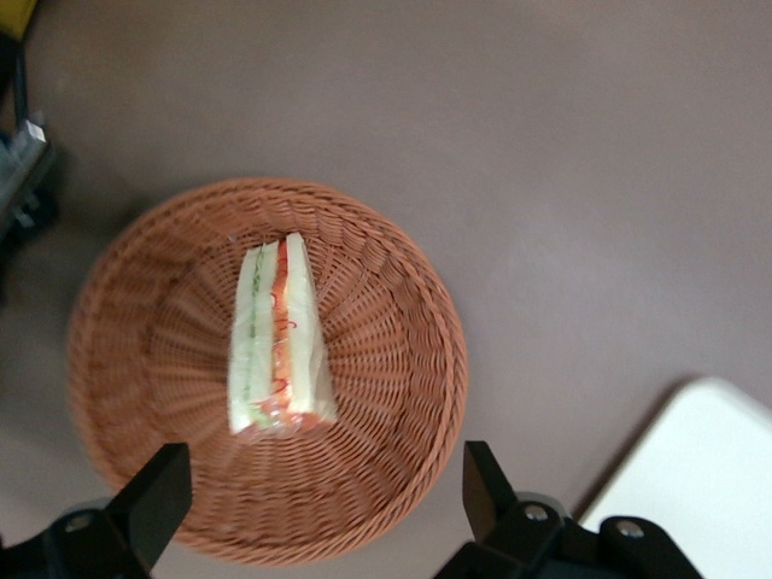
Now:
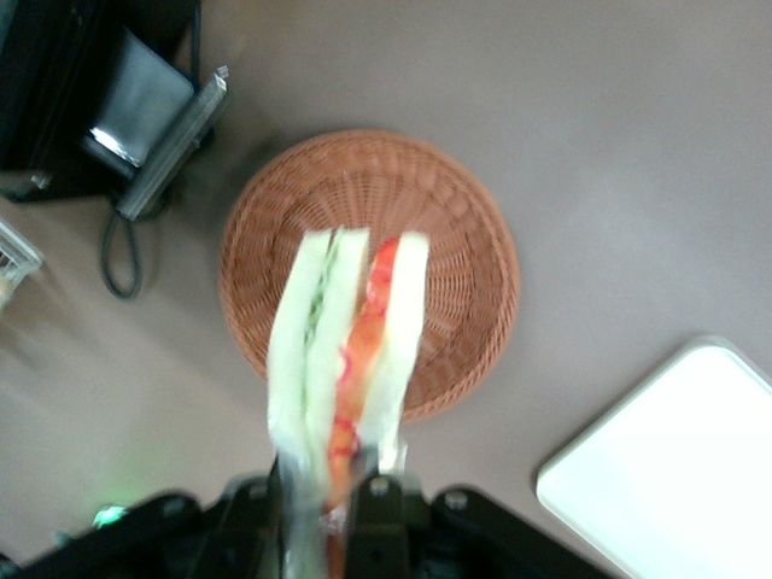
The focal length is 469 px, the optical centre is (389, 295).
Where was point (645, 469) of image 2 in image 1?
hidden
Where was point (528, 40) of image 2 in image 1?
[426, 62]
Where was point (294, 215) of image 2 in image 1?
[171, 296]
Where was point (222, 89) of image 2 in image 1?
[39, 141]
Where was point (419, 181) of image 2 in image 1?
[321, 235]
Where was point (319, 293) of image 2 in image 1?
moved
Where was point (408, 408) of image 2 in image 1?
[349, 527]
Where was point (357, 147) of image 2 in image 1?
[237, 200]
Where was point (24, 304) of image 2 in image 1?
out of view
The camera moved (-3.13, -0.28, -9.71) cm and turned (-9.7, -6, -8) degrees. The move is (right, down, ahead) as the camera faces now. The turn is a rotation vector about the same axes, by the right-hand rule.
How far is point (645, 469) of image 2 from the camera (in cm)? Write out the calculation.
In image 1: hidden, so can't triangulate
Depth by eye ≈ 52.7 cm
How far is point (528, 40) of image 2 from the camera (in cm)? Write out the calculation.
In image 1: (426, 62)
Lens distortion: small
With the camera's turn undone = (426, 62) rotated by (9.7, 6, 8) degrees = (525, -40)
Shift in y = -40 - 40 = -80 px
Pixels from centre = -40 - 295 = -335 px
Depth = (focal length * move down - pixels from centre * move ahead) / shift = (469 * (-0.28) - (-335) * (-9.71)) / (-80) = (-131.32 - 3252.85) / (-80) = -3384.17 / (-80) = 42.3 cm
